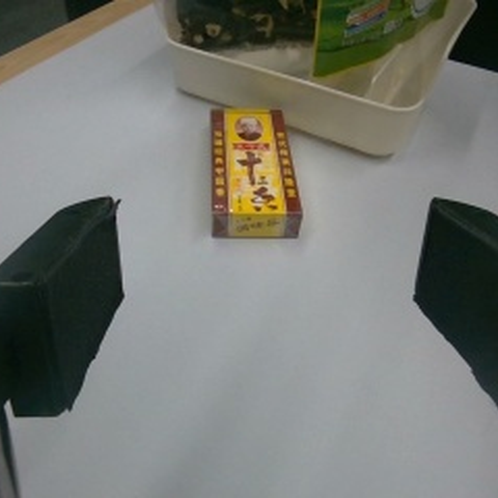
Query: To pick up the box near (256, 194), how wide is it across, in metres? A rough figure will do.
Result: Probably around 0.06m.
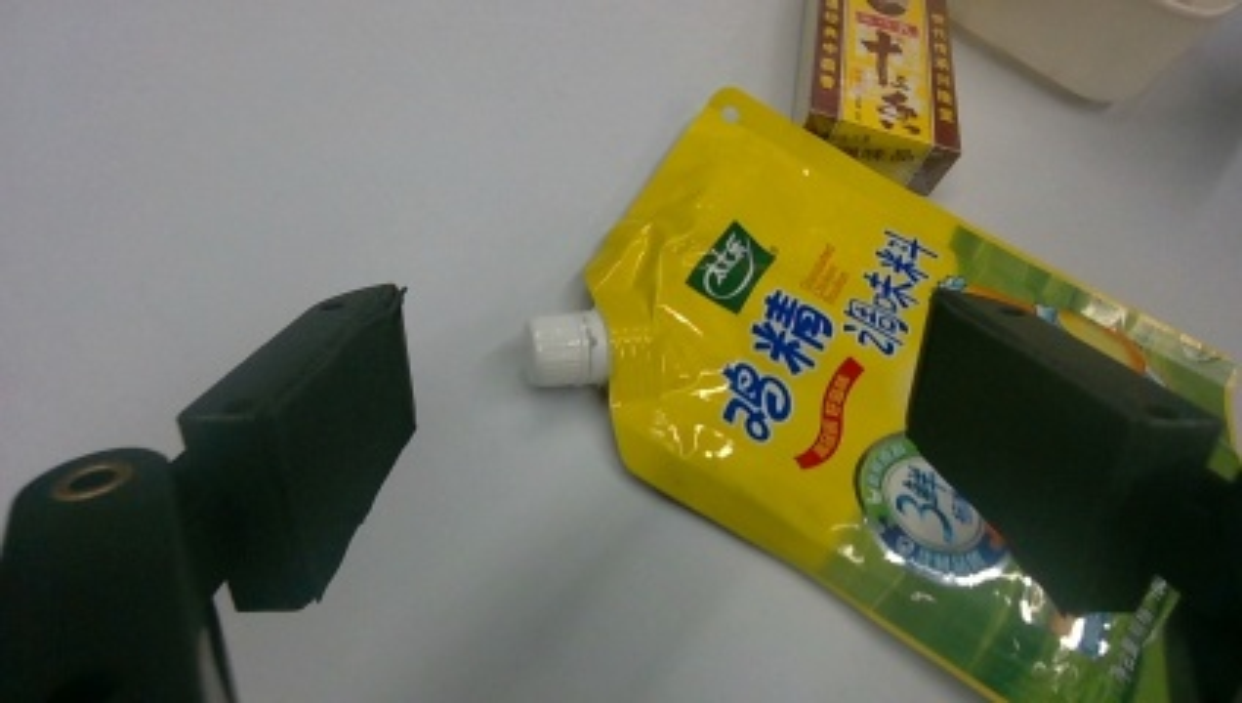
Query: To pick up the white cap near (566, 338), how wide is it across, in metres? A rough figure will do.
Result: Probably around 0.02m.
